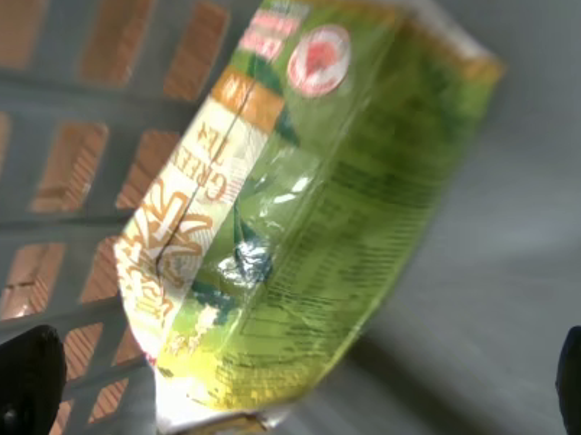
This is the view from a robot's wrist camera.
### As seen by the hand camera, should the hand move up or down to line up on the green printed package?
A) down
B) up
B) up

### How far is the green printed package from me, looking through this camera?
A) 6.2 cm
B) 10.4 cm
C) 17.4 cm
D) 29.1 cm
B) 10.4 cm

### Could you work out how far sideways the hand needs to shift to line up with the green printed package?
left 0.5 cm

